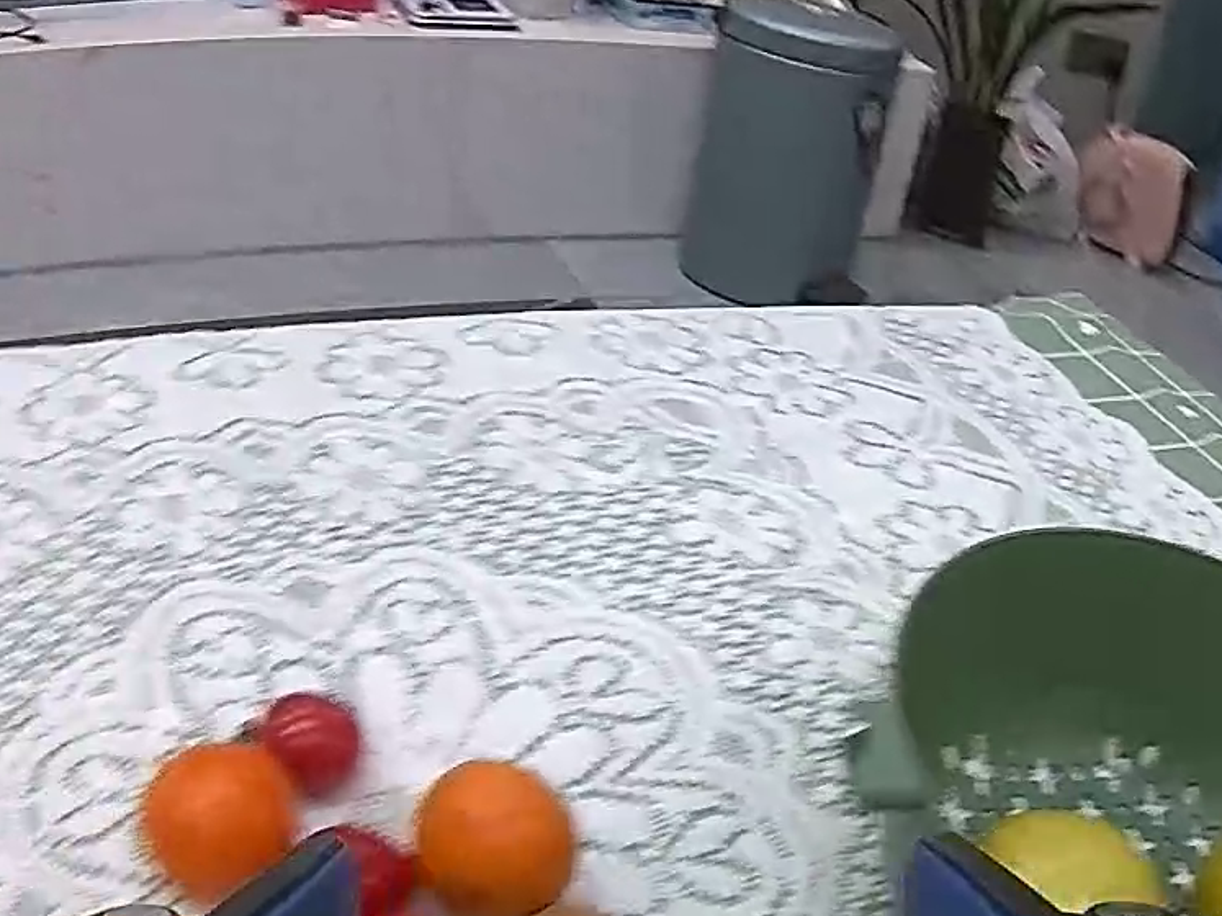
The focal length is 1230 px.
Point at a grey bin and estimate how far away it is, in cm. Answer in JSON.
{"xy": [800, 98], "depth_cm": 149.3}
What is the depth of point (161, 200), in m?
1.466
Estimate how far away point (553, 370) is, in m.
0.579
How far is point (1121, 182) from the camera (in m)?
2.080
